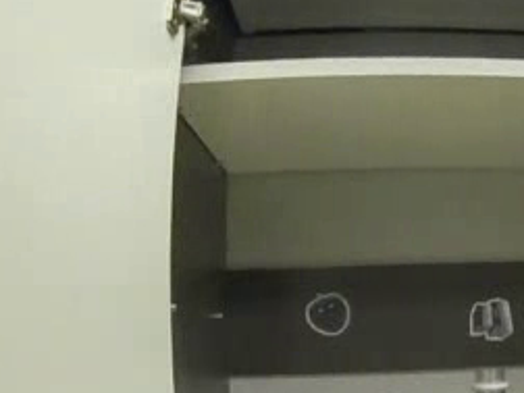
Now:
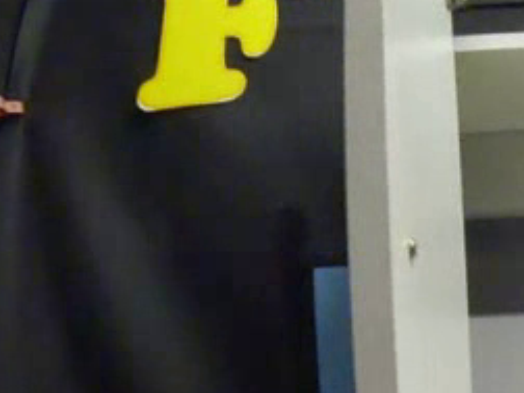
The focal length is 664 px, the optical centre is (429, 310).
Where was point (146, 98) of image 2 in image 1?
out of view
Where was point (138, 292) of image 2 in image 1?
out of view
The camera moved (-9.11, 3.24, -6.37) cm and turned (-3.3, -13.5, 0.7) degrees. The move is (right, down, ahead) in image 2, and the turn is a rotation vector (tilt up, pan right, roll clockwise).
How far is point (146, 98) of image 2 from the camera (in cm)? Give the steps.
Same point in image 1: out of view, so can't triangulate
Depth by eye ≈ 93.2 cm
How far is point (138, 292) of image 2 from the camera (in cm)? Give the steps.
Same point in image 1: out of view, so can't triangulate
Depth by eye ≈ 90.5 cm
